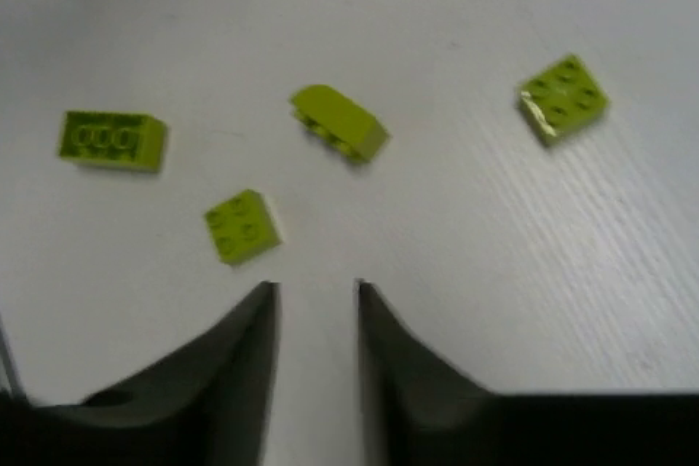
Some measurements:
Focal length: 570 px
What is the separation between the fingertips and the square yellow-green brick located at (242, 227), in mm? 170 mm
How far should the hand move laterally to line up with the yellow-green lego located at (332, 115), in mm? 1 mm right
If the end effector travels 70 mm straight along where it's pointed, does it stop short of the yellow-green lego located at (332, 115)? yes
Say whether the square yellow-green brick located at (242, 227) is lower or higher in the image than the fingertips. higher
